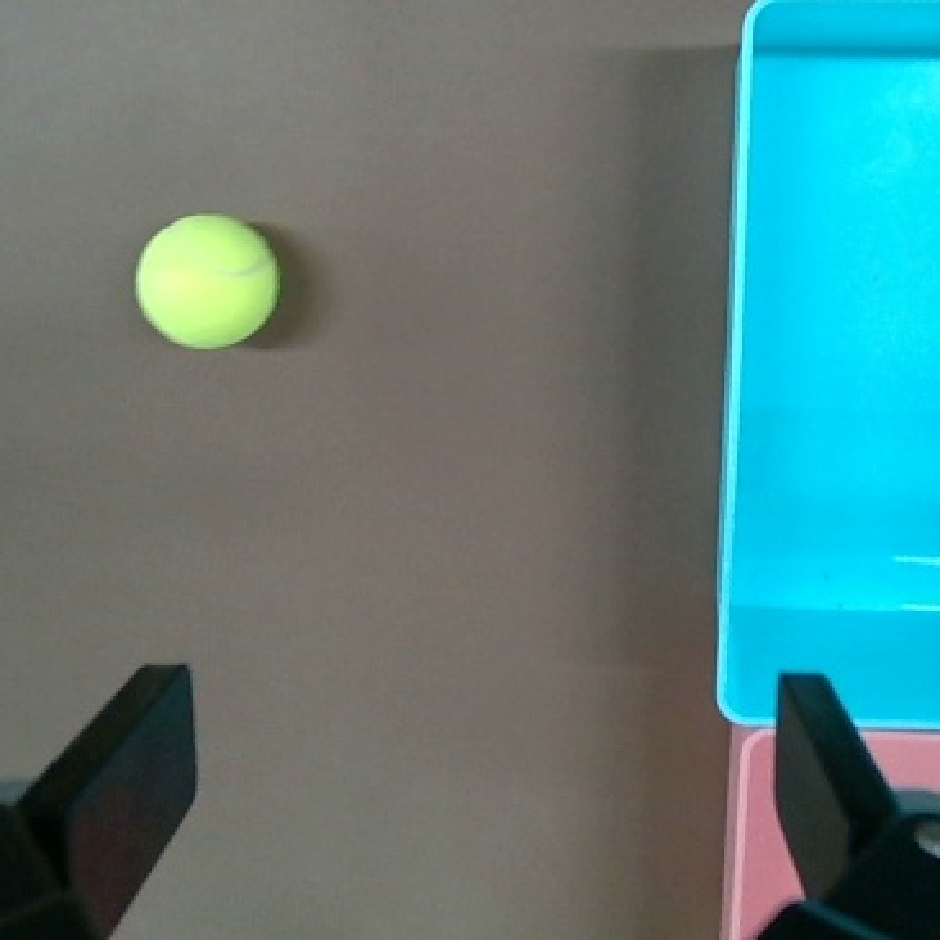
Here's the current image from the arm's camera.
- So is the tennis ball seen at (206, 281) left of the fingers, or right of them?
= left
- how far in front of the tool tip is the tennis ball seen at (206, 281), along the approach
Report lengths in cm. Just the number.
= 32.3
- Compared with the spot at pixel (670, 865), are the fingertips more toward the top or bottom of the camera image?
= top
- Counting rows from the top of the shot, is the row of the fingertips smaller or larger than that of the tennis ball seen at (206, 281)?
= larger
